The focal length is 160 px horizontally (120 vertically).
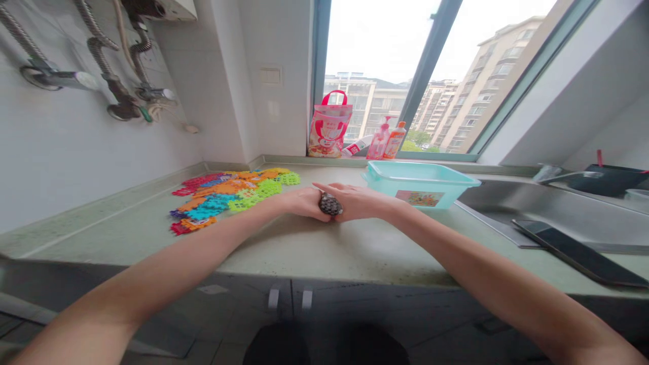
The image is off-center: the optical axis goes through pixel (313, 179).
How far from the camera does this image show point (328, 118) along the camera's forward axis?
607mm

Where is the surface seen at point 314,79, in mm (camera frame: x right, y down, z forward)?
(3, -561, 662)

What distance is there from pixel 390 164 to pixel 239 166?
0.544 metres

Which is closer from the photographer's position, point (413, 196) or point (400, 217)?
point (400, 217)

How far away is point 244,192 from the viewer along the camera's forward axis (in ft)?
1.464

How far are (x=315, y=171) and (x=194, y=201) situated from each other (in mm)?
552

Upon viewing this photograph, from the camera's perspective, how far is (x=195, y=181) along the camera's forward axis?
52.1 cm

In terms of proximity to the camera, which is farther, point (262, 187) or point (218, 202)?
point (262, 187)

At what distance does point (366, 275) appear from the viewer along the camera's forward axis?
0.243 metres

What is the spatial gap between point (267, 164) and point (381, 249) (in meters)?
0.661

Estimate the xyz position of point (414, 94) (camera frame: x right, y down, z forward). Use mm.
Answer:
(426, -485, 666)

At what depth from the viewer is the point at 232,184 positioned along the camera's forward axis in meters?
0.455

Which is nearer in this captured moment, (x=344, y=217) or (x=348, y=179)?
(x=344, y=217)

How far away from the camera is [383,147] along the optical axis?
738 mm

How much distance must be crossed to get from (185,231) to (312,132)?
1.984 feet

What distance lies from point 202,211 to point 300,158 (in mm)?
513

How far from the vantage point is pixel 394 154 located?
2.509 feet

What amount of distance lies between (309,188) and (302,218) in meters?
0.095

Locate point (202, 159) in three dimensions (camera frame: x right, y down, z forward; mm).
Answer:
(-443, -112, 622)

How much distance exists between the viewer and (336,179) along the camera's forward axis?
2.844ft

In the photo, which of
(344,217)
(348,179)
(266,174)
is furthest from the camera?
(348,179)

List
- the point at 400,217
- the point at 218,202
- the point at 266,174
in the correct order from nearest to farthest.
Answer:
the point at 400,217, the point at 218,202, the point at 266,174

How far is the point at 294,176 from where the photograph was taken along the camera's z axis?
0.585m
